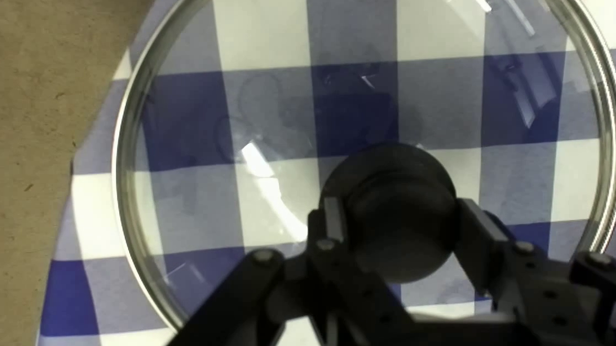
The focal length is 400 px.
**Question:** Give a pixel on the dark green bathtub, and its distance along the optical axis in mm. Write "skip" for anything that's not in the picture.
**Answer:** skip

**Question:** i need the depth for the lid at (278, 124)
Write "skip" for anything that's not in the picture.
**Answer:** 192 mm or so.

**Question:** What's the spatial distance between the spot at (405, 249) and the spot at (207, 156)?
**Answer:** The distance is about 102 mm.

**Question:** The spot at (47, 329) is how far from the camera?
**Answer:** Depth: 216 mm.

